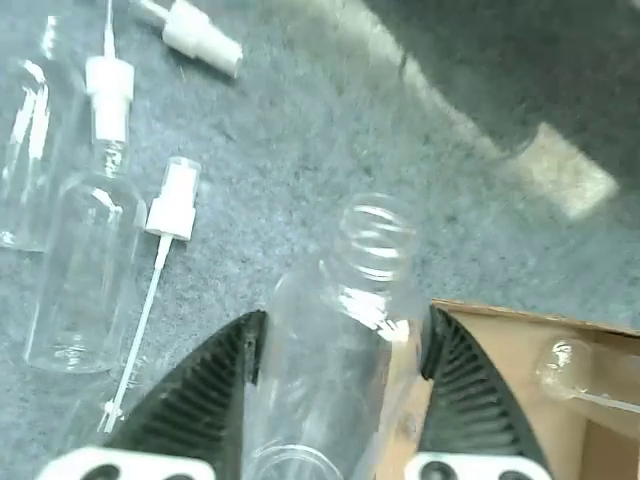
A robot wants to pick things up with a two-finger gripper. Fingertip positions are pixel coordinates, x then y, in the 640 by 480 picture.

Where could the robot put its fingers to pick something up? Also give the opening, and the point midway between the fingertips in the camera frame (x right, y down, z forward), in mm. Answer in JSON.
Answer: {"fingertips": [[73, 103], [158, 109]], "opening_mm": 43, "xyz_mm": [-114, -71, 240]}

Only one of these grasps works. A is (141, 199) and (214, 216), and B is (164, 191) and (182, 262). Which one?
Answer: A

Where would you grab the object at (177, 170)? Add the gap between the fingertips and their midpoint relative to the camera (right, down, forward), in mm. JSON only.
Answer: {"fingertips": [[131, 219], [213, 238]], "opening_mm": 44, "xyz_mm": [-86, -6, 245]}

